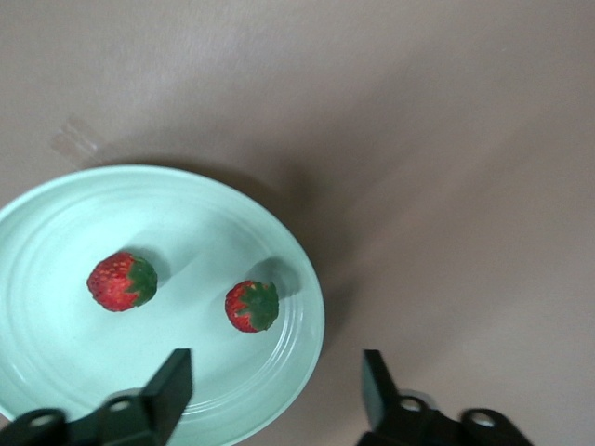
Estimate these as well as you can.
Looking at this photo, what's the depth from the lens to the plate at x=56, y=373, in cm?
around 21.9 centimeters
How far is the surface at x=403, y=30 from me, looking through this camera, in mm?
around 192 millimeters
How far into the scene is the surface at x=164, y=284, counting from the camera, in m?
around 0.216 meters
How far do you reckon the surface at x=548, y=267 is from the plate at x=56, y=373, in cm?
around 33.8 centimeters
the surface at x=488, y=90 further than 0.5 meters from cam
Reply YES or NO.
NO
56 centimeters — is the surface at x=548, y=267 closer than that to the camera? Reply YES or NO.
YES
